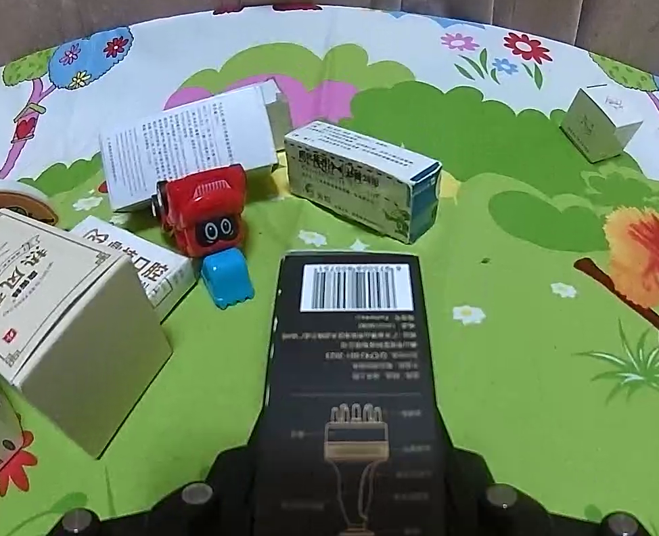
Query: Which has the larger distance to the camera, the green cartoon-printed cloth at pixel (548, 361) or the beige box at pixel (53, 321)?
Result: The green cartoon-printed cloth
Query: Guess how far the green-and-white carton at pixel (365, 178) is from the lens.
Result: 171 mm
Query: Who's farther from the camera here, the point at (52, 111) or the small blue block at pixel (227, 280)?
Result: The point at (52, 111)
Query: Is the separation between the black box at pixel (352, 409) and the camera under 46 mm?
Result: No
Query: How far away does the small pale box at pixel (599, 124) sit from the point where this was shot?
Result: 229 mm
Query: I want the one farther from the camera, the point at (517, 377) or the point at (30, 380).
Result: The point at (517, 377)
Query: camera to the red toy car at pixel (203, 212) distance pls
Result: 152 mm
